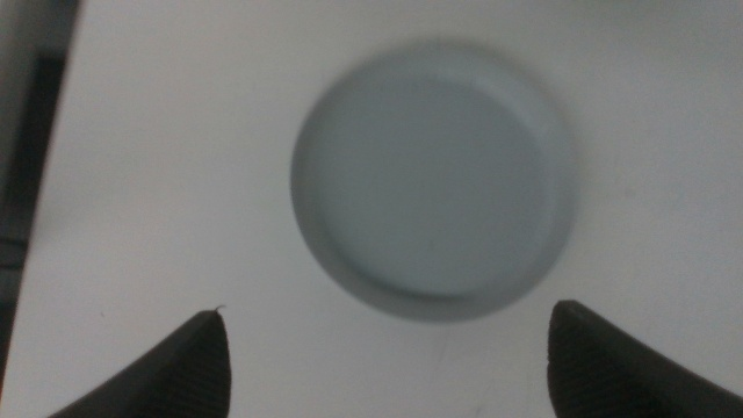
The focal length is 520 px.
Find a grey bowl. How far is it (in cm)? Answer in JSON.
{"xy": [432, 191], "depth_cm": 34.0}
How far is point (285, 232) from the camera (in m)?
0.335
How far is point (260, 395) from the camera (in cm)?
32.1
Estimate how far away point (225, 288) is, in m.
0.328
